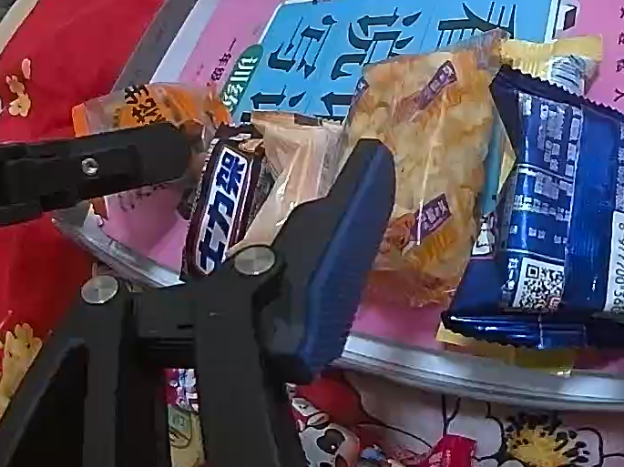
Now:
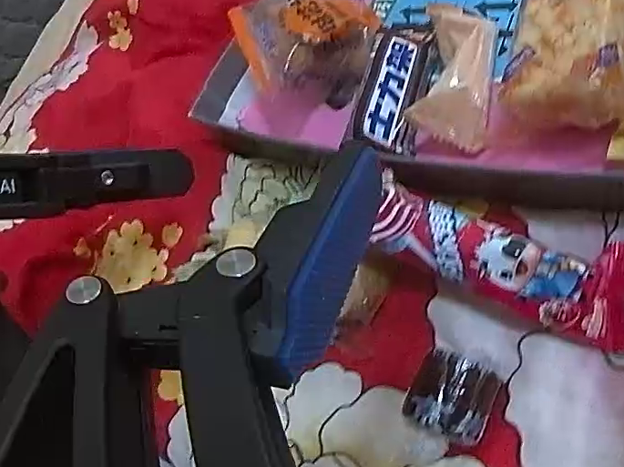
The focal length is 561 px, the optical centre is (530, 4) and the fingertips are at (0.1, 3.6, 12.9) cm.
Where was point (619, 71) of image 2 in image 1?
[452, 229]
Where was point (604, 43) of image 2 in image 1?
[425, 199]
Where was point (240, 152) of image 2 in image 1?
[101, 261]
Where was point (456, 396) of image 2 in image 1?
out of view
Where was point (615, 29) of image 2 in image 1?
[446, 173]
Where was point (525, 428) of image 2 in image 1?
out of view
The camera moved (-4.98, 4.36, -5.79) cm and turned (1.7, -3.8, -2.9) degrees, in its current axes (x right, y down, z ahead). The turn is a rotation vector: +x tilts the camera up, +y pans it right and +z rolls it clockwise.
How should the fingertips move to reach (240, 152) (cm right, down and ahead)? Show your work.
In image 1: (101, 261)
Lens distortion: too large to triangulate
Estimated depth ~ 26.0 cm
Right of the camera ~ -15.3 cm
Down from the camera ~ 7.8 cm
From the fingertips = (right, down, depth) - fingertips = (-15.3, 7.8, 26.0) - (0.1, 3.6, 12.9) = (-15.4, 4.2, 13.1) cm
Between the fingers? no
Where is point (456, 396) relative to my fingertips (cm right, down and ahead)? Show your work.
In image 1: out of view, so can't triangulate
Estimated depth ~ 14.5 cm
Right of the camera ~ -2.3 cm
Down from the camera ~ 12.5 cm
From the fingertips = (right, down, depth) - fingertips = (-2.3, 12.5, 14.5) - (0.1, 3.6, 12.9) = (-2.4, 8.9, 1.6) cm
Between the fingers? no
